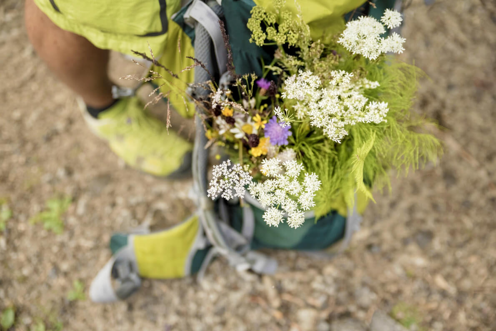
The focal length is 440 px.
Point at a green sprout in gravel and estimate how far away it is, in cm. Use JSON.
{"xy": [53, 214], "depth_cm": 92.9}
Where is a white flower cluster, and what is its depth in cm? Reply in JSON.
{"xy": [334, 101], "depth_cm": 48.1}
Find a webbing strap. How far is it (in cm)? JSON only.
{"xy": [350, 226], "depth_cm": 72.9}
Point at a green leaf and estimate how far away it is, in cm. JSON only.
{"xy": [360, 166], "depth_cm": 46.8}
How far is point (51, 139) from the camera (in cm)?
98.8
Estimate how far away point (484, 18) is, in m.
1.045
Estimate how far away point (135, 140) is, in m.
0.911
